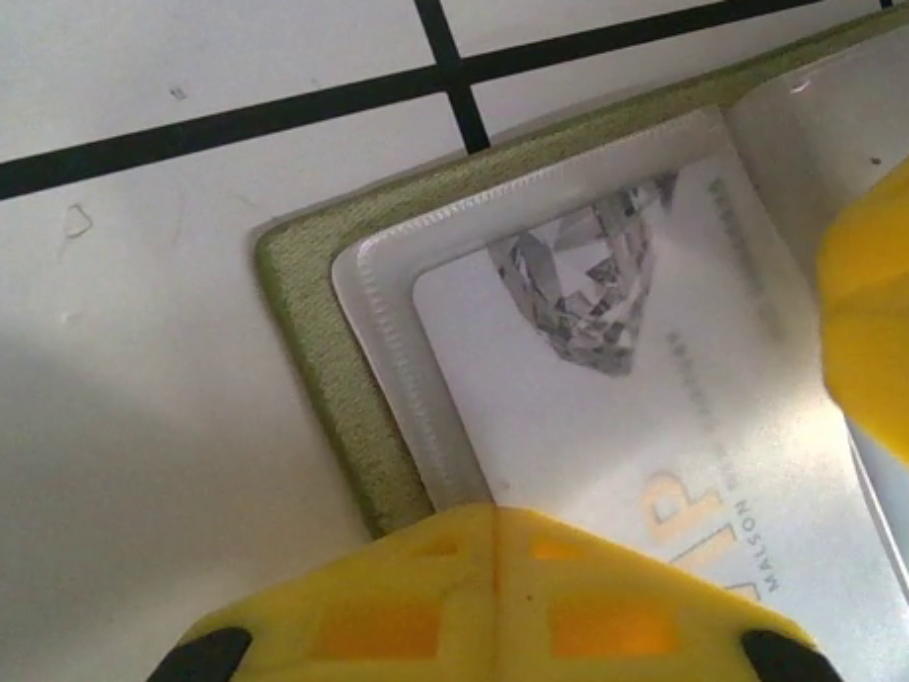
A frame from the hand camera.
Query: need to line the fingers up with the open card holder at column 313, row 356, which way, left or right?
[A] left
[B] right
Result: [A] left
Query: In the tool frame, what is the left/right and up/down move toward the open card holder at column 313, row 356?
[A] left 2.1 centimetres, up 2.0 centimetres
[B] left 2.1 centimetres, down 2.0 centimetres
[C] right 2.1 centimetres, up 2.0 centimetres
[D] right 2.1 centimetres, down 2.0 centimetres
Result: [A] left 2.1 centimetres, up 2.0 centimetres
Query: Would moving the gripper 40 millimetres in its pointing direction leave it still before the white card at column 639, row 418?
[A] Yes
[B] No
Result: [B] No
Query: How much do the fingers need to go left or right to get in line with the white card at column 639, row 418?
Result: Right 2.0 centimetres.
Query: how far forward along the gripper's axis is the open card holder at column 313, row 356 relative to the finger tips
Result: 1.0 centimetres.
